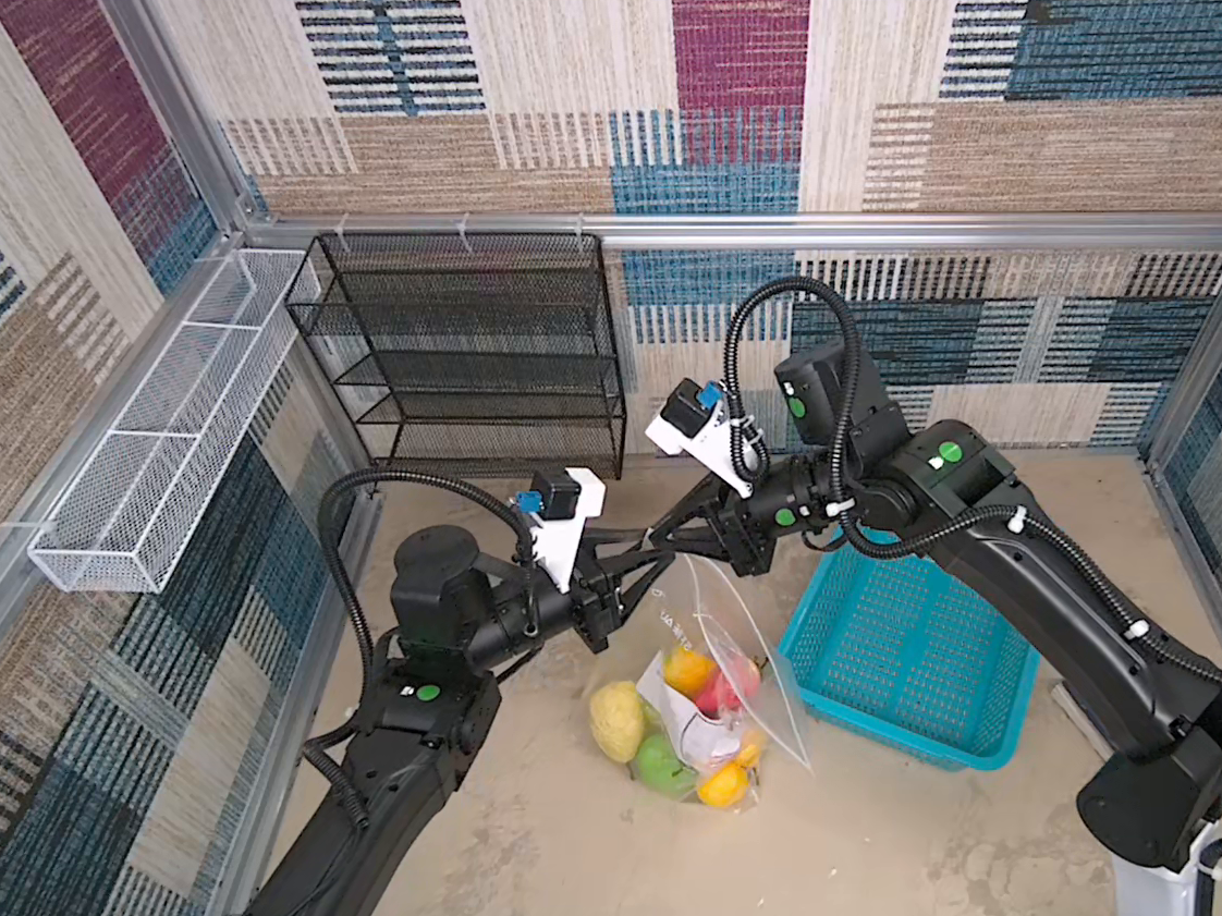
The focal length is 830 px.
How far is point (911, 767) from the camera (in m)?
0.93
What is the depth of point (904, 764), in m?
0.93
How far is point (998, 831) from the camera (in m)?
0.88
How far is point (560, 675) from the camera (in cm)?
101.0
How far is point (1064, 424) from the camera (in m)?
1.23
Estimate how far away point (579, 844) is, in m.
0.87
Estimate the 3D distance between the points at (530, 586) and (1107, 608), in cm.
40.9
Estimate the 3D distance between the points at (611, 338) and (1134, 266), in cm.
66.1
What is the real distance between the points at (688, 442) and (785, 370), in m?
0.09
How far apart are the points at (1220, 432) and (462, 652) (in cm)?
103.0
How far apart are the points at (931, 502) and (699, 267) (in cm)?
62.1
